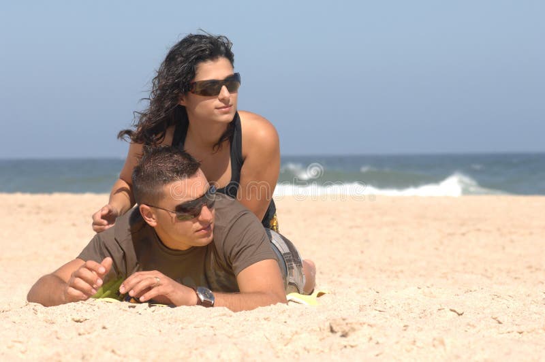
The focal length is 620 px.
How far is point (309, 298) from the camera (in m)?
3.633
